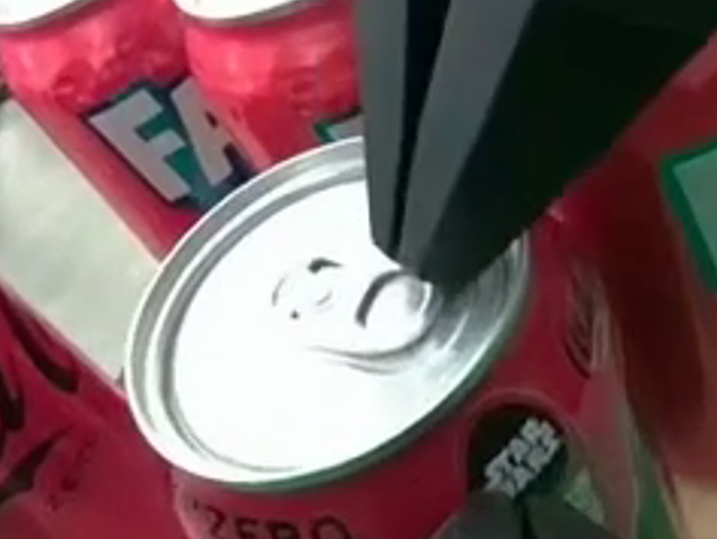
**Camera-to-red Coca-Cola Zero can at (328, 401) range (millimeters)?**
109

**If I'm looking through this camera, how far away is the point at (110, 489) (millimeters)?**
221

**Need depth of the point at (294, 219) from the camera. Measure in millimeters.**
135

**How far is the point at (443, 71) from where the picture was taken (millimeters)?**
100

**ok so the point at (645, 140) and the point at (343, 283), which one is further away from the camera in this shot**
point at (645, 140)

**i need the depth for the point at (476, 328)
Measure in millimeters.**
108

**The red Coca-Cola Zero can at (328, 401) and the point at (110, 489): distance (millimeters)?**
128

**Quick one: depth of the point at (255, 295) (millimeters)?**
127

